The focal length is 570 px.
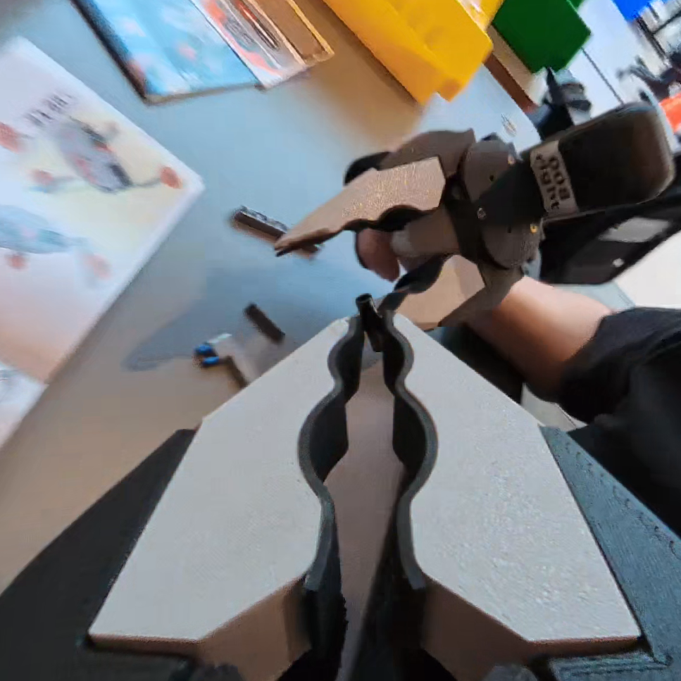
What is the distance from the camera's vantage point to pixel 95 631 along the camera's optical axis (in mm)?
66

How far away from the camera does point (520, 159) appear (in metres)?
0.33

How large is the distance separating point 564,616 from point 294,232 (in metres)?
0.22

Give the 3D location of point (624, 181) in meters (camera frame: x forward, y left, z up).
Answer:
(0.267, -0.137, 0.076)

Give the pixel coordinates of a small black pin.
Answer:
[365,305]

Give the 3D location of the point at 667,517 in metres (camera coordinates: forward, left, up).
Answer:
(0.322, -0.197, -0.106)

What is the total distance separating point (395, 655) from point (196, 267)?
0.872ft

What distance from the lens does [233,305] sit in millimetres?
376

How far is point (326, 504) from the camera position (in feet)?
0.27

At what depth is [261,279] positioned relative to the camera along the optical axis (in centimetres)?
40.0

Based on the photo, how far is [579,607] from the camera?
0.06 m

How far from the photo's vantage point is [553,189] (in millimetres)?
315

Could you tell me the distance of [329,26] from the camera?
58.6 cm

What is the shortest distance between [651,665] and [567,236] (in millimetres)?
1270

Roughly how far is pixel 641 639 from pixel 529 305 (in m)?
0.43
